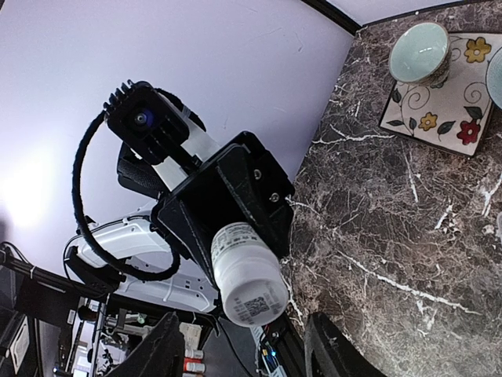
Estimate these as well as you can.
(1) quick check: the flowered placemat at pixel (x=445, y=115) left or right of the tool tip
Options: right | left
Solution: right
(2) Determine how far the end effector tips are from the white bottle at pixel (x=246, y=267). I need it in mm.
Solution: 23 mm
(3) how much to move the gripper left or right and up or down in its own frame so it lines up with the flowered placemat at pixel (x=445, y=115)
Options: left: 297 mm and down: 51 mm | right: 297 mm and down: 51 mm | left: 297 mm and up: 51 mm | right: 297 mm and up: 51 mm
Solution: right: 297 mm and up: 51 mm
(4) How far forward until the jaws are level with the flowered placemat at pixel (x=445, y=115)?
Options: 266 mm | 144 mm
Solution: 266 mm
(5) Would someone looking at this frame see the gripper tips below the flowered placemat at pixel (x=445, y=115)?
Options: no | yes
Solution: yes
